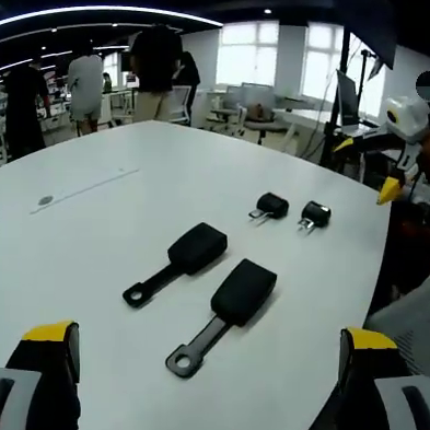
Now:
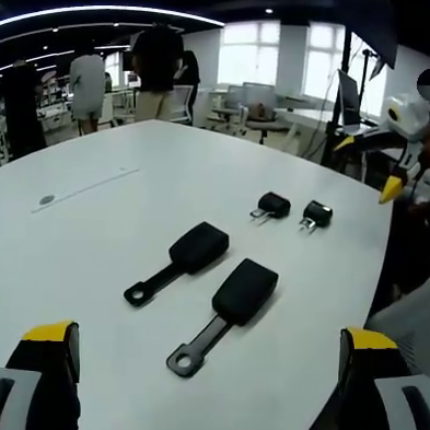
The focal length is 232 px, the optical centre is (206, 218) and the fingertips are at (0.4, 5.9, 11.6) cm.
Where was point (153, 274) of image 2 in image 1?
[152, 274]
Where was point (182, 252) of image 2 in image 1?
[180, 252]
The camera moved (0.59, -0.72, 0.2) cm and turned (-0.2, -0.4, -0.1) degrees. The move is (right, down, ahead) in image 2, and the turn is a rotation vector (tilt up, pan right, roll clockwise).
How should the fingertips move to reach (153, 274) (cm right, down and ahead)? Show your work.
Match in image 1: (152, 274)
Lens distortion: small
Corrected for the turn = (152, 274) rotated by (0.2, 0.4, 0.1) degrees = (154, 273)
Shift in x = 154 − 153 = 1 px, too small to triangulate
Estimated depth ≈ 29.1 cm
Right of the camera ≈ -6.9 cm
Down from the camera ≈ 7.2 cm
Offset = (right, down, depth) − fingertips = (-6.9, 7.2, 29.1) − (0.4, 5.9, 11.6) = (-7.3, 1.3, 17.5) cm
If I closed now, would that point be between the fingertips? no
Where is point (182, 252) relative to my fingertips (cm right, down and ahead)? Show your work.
Match in image 1: (180, 252)
Lens distortion: small
Corrected for the turn = (180, 252) rotated by (0.2, 0.4, 0.1) degrees = (182, 251)
Shift in y = 251 − 252 = -1 px, too small to triangulate
Estimated depth ≈ 29.3 cm
Right of the camera = (x − centre x) × depth ÷ focal length = (182 − 206) × 29.3 ÷ 232 = -3.0 cm
Down from the camera = (y − centre y) × depth ÷ focal length = (252 − 218) × 29.3 ÷ 232 = 4.3 cm
Offset = (right, down, depth) − fingertips = (-3.0, 4.3, 29.3) − (0.4, 5.9, 11.6) = (-3.4, -1.6, 17.7) cm
If I closed now, would that point be between the fingertips? no
